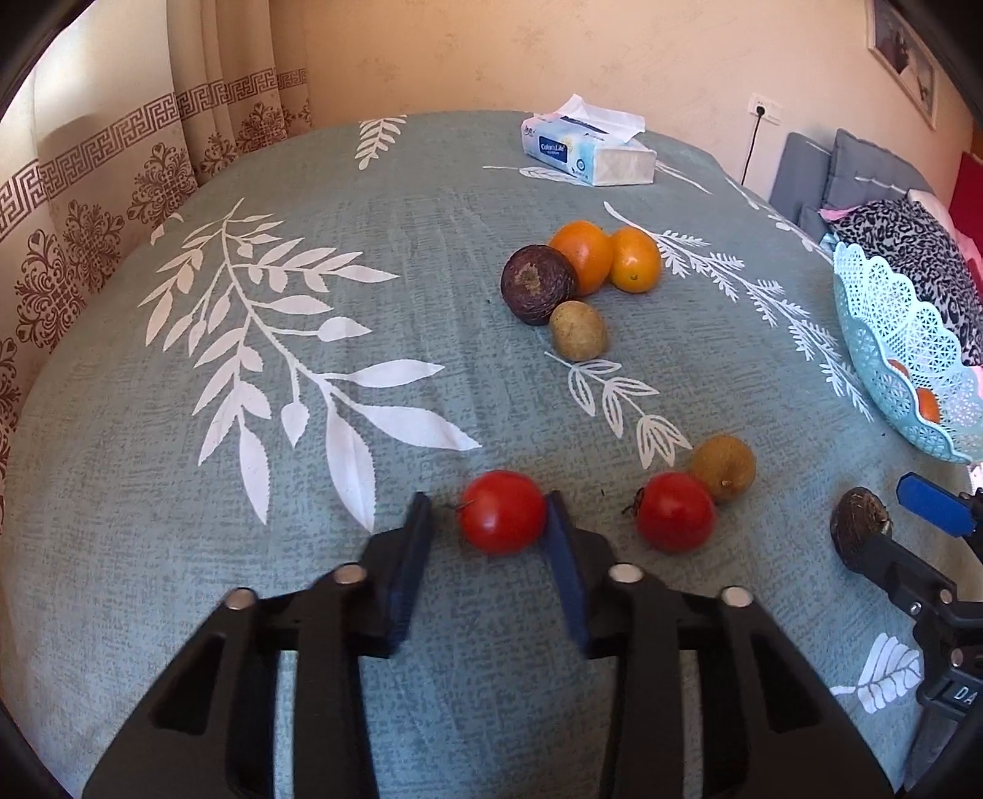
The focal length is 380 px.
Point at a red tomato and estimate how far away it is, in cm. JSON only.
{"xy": [502, 511], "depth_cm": 10.7}
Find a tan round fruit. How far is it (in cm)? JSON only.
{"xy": [724, 468], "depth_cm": 11.7}
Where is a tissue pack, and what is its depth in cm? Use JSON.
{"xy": [586, 150], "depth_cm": 28.3}
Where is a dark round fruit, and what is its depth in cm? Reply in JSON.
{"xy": [537, 283], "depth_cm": 17.3}
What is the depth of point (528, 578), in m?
0.112
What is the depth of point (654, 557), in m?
0.115
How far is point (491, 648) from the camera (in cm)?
9.7
